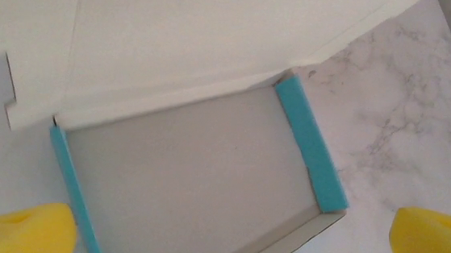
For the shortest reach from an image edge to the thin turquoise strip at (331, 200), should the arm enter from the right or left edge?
right
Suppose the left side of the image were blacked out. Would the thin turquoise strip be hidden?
no
